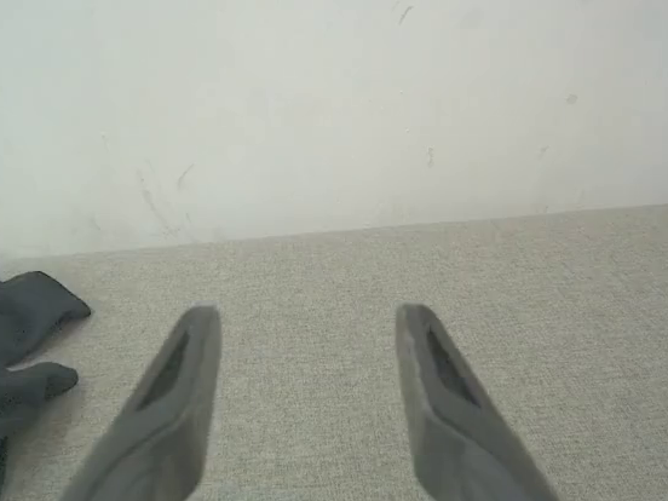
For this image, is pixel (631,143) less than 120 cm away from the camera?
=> Yes.
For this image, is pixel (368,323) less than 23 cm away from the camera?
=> No.
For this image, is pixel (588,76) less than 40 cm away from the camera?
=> No.
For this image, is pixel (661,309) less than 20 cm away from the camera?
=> No.
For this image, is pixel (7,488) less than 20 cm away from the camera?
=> No.
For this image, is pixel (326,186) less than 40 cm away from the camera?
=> No.
